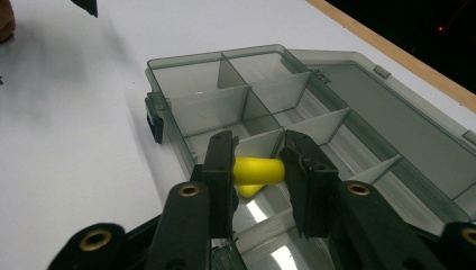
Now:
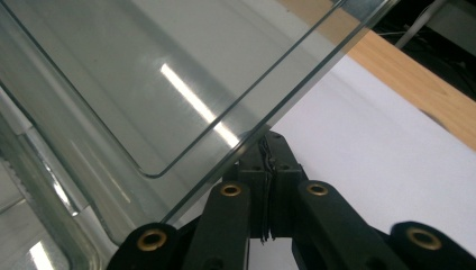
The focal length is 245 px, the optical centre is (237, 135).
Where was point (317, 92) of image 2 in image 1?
out of view
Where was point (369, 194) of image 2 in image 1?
out of view
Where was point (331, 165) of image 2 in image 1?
out of view
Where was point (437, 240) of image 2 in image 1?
on the gripper
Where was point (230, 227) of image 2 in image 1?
on the gripper
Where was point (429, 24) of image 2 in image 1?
out of view
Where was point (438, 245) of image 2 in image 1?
on the gripper
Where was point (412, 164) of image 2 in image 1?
out of view
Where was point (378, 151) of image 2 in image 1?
out of view
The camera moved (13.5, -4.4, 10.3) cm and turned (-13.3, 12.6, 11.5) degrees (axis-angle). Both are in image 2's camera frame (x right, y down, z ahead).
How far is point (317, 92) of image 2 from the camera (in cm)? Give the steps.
Match in image 1: out of view, so can't triangulate
Depth ≈ 16.9 cm
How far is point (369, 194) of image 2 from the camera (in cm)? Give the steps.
Match in image 1: out of view, so can't triangulate
Depth ≈ 13.6 cm
